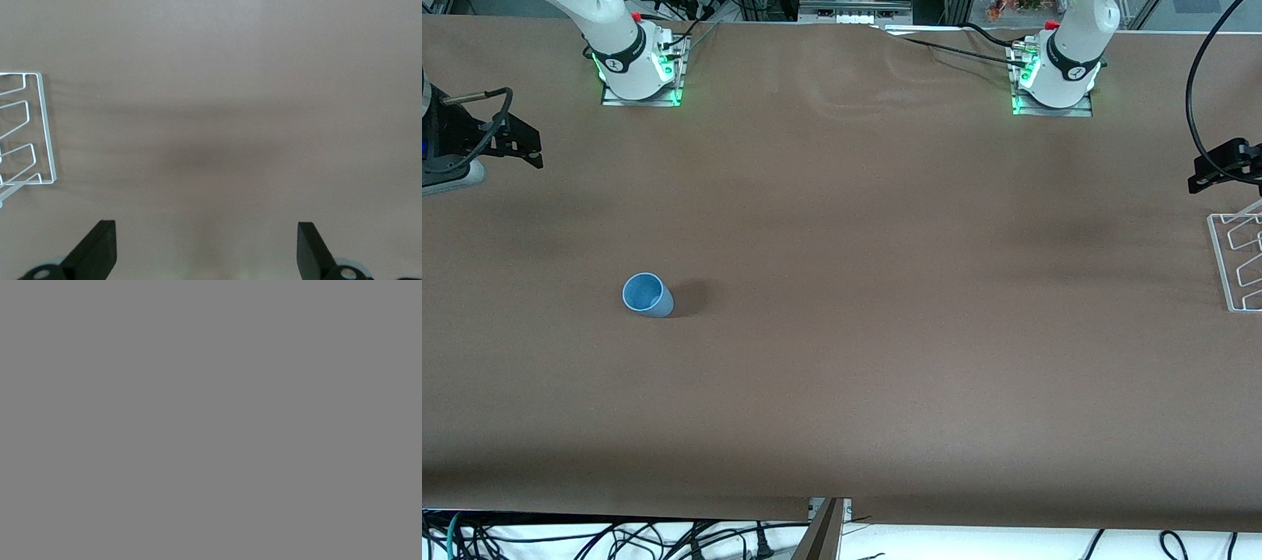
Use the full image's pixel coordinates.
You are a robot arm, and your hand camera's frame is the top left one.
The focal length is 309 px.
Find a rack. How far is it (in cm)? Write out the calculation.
Position in the image: (19, 130)
Edges: (14, 72), (14, 192)
Apparent size = 192 - 72 = 120 px
Real size ≈ 23.3 cm
Distance = focal length * real size / apparent size = 309 * 23.3 / 120 = 60.0 cm
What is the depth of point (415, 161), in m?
0.653
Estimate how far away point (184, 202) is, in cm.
65.8
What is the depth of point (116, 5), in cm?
55.9
